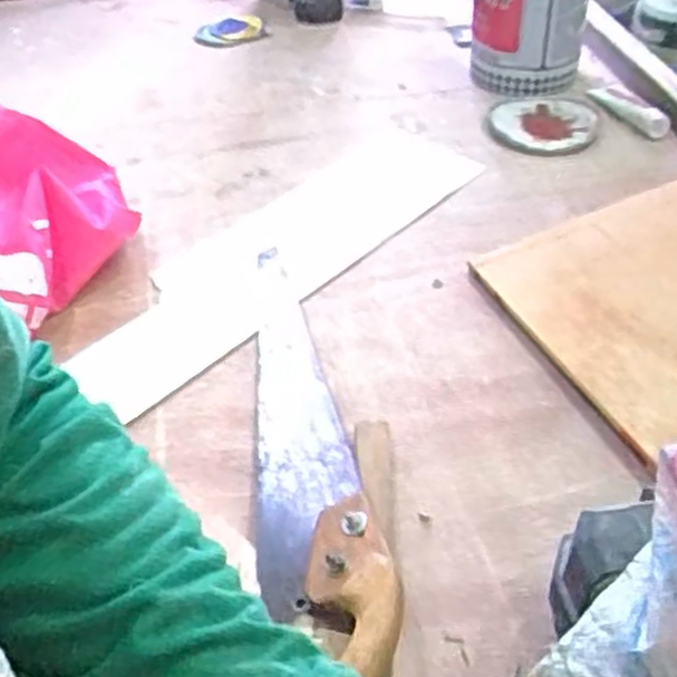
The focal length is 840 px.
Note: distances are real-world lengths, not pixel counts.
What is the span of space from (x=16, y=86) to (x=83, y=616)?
4.151 ft

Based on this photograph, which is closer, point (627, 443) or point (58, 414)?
point (58, 414)

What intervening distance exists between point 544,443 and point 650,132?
613 millimetres

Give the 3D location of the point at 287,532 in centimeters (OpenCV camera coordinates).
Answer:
(-3.9, 14.9, 64.5)

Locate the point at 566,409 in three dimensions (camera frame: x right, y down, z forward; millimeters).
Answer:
(211, 66, 780)

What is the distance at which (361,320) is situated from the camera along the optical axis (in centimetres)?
86.8

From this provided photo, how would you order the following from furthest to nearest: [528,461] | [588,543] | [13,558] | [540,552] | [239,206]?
[239,206] > [528,461] > [540,552] > [588,543] > [13,558]

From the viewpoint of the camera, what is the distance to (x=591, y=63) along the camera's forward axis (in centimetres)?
133.4

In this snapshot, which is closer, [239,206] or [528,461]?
[528,461]

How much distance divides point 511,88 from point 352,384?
0.711 meters

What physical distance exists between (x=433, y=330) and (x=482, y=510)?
0.735ft

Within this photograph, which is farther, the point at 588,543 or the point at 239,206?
the point at 239,206

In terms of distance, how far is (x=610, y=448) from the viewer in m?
0.744

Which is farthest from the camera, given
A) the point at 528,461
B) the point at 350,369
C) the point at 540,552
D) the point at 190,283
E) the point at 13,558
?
the point at 190,283

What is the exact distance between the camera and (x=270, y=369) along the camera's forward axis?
2.668ft

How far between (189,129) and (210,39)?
0.325 metres

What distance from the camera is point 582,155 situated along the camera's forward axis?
1136mm

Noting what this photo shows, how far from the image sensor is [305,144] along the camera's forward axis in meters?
1.178

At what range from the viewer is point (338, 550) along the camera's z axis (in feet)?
2.021

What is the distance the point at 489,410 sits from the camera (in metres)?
0.779

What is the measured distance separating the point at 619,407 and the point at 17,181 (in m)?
0.675

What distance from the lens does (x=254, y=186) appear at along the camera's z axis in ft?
3.574

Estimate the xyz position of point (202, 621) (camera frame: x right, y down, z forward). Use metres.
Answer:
(-0.049, 0.102, 0.303)
